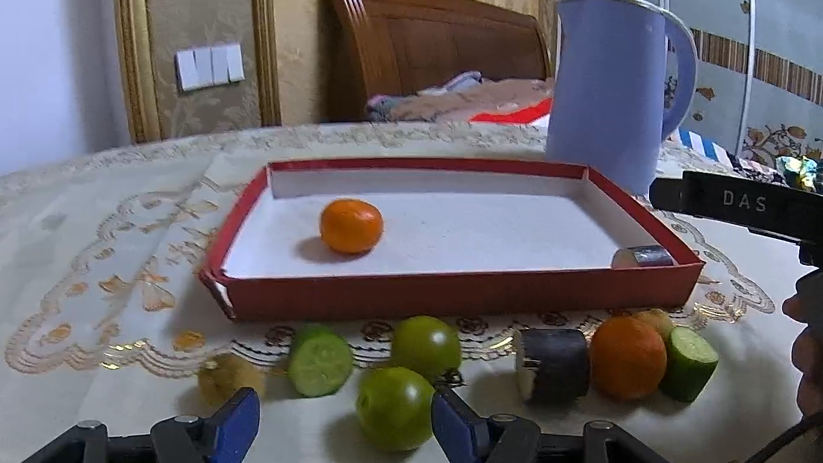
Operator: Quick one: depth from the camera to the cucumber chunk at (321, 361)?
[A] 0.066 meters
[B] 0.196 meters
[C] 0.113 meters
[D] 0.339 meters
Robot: [B]
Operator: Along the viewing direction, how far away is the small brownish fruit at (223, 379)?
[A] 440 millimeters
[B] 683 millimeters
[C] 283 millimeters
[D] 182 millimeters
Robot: [D]
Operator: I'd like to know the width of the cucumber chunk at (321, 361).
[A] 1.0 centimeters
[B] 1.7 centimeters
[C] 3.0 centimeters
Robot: [C]
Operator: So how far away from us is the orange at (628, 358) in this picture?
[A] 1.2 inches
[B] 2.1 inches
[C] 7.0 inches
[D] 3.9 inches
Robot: [C]
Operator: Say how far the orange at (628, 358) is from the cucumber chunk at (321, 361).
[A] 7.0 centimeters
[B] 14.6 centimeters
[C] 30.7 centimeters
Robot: [B]
